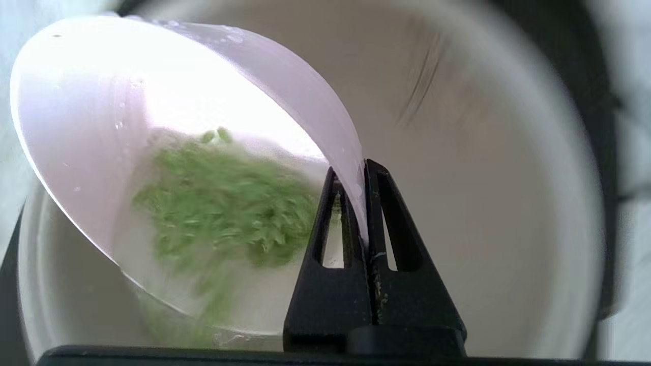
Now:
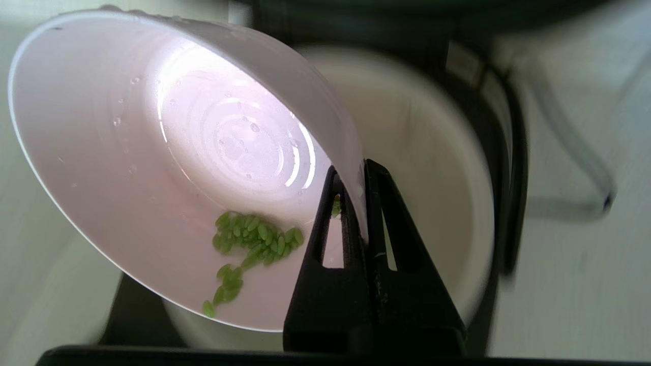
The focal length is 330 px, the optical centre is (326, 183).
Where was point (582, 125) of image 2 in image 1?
[634, 86]
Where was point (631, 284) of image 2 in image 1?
out of view
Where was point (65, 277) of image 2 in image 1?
out of view
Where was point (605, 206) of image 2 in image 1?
out of view
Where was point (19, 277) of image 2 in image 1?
out of view
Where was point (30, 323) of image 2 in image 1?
out of view
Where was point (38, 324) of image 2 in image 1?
out of view
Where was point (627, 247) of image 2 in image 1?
out of view
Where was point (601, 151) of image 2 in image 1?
out of view
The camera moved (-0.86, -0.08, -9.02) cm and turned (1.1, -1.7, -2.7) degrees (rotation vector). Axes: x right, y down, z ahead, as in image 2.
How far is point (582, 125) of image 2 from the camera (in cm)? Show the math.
Match in image 1: (634, 86)
Lens distortion: small
Without the rotation = (634, 86) rotated by (-1.1, 1.7, 2.7) degrees = (655, 105)
Parallax in x = 655 - 582 = 73 px
Pixels from centre = 655 - 326 = 329 px
Depth = (focal length * move right - pixels from centre * move ahead) / parallax = (330 * (-0.86) - 329 * (-9.02)) / 73 = (-283.8 - (-2967.58)) / 73 = 2683.78 / 73 = 36.8 cm
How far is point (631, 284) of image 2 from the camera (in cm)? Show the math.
Match in image 1: out of view, so can't triangulate
Depth ≈ 33.4 cm
